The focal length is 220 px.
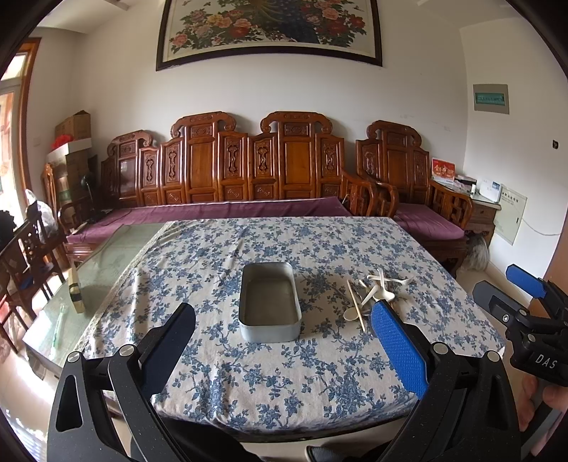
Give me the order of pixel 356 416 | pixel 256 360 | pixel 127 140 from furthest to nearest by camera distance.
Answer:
pixel 127 140 → pixel 256 360 → pixel 356 416

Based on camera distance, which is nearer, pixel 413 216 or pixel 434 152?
pixel 413 216

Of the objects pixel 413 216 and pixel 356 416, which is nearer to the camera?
pixel 356 416

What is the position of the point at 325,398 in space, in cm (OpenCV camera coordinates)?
(6.9, 27.5, 28.0)

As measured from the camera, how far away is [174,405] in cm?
24.5

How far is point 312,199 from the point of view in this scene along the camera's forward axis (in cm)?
153.1

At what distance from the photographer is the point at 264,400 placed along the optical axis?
0.279m

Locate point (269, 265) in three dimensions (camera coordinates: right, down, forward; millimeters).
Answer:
(-38, 88, 561)

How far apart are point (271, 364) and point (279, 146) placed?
1.436m

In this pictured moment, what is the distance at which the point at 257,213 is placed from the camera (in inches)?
52.40

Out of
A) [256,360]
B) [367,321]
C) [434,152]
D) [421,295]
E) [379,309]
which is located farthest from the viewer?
[434,152]

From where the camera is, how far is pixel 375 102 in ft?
4.678

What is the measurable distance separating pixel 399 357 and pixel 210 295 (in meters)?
0.508

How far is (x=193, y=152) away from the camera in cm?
148.4

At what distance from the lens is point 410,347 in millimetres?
70

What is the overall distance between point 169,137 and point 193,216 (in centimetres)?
76.8

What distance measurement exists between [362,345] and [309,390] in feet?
0.477

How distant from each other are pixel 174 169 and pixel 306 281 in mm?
1433

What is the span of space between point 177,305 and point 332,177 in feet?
4.519

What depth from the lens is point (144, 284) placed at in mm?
526

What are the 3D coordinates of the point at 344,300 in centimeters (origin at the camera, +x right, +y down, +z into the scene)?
(14.8, 16.8, 50.5)

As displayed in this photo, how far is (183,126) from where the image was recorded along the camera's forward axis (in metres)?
1.421
